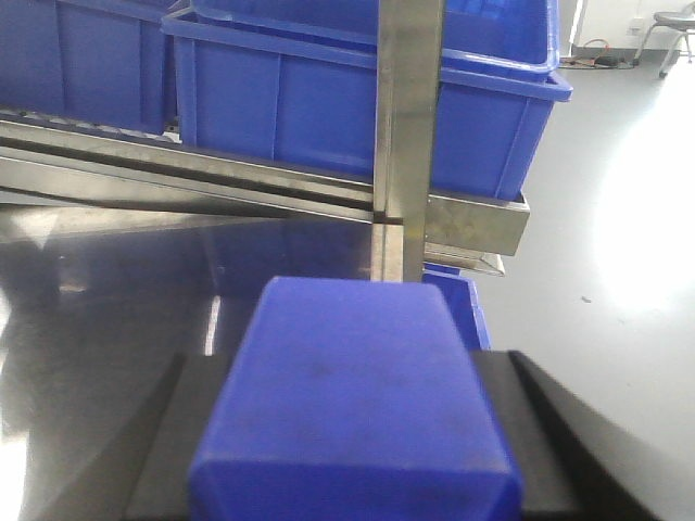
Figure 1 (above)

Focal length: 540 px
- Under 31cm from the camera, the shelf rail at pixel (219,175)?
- no
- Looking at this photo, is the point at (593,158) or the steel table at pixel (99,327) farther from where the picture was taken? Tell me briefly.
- the point at (593,158)
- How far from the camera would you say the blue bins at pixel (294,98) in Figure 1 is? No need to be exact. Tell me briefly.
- Approximately 64cm.
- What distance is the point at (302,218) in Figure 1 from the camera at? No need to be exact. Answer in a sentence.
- It's roughly 64cm from the lens.
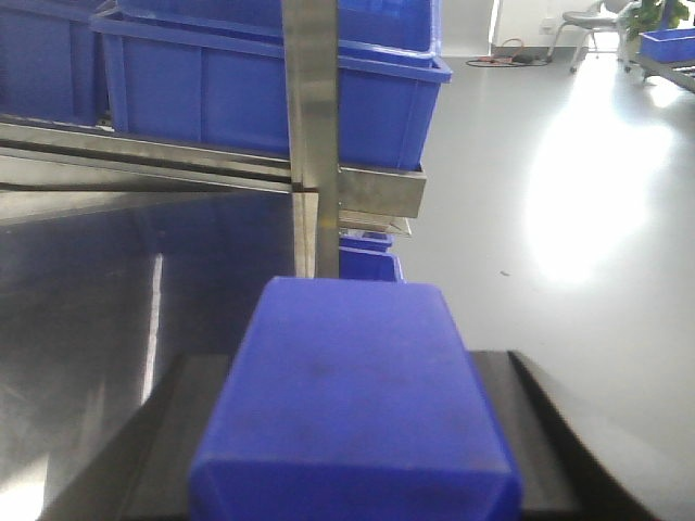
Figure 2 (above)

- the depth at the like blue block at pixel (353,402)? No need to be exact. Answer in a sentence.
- Its depth is about 8cm.
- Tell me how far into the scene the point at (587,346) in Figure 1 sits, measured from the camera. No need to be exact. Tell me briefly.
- Estimated at 152cm.
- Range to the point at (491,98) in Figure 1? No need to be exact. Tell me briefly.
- Estimated at 62cm.
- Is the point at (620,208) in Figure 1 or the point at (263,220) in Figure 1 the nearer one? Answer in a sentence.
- The point at (263,220) in Figure 1 is the nearer one.
